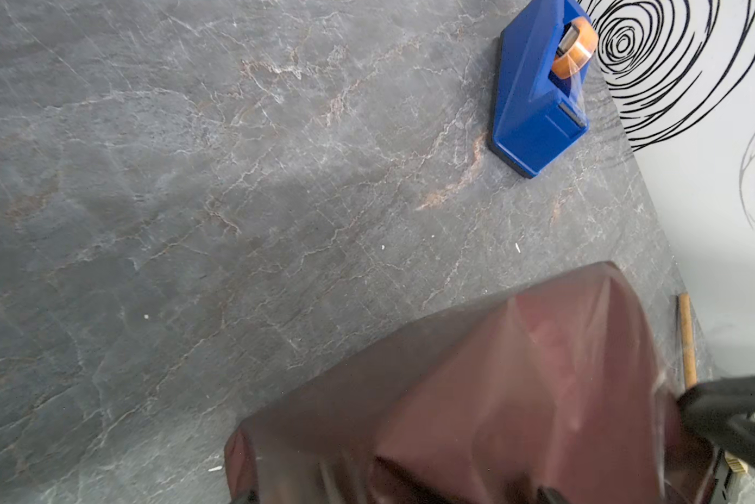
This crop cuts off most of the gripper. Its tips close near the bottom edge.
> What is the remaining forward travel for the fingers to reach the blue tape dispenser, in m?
0.280
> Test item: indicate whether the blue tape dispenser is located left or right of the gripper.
right
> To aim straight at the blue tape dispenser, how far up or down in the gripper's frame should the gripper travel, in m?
up: 0.090
